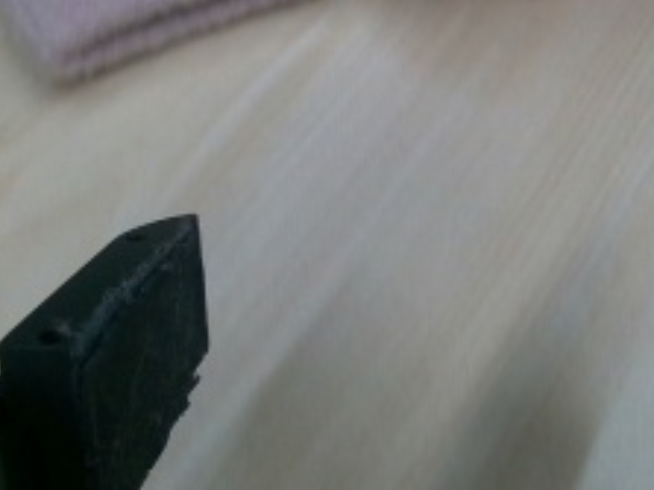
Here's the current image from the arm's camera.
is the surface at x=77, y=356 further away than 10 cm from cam No.
